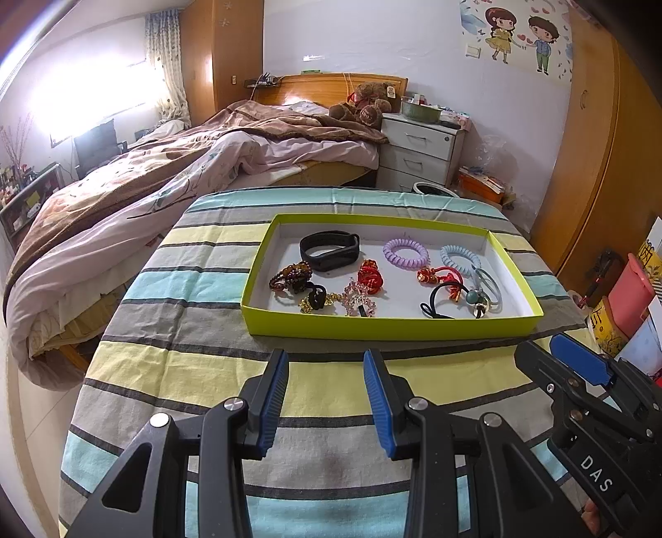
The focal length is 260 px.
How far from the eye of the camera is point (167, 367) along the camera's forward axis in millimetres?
170

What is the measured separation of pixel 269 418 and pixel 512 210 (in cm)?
179.5

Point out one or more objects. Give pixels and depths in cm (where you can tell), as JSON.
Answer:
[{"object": "rumpled quilt", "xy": [166, 182]}, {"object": "beaded bracelet", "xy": [291, 276]}, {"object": "black band", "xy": [330, 250]}, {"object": "striped table", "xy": [186, 373], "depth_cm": 17.0}, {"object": "lime-green box lid", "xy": [389, 327], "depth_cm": 18.5}, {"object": "blue coil tie", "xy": [460, 258]}]

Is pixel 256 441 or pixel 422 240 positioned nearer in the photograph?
pixel 256 441

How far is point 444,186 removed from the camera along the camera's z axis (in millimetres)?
1124

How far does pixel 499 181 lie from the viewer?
1220mm

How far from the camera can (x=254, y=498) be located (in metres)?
0.11

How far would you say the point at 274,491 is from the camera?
0.12 m

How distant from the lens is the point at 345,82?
136.9 centimetres

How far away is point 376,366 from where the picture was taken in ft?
0.34

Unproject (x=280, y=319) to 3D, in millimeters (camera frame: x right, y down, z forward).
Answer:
(-35, 22, 185)

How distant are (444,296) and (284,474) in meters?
0.21

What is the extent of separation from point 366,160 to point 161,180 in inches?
35.46

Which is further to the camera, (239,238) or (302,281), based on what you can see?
(239,238)

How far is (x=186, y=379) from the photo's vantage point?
0.545 ft

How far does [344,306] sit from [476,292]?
13.4cm

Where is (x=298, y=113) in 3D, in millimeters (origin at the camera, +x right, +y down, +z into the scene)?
(-198, -1161, 1373)

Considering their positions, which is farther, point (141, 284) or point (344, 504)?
point (141, 284)
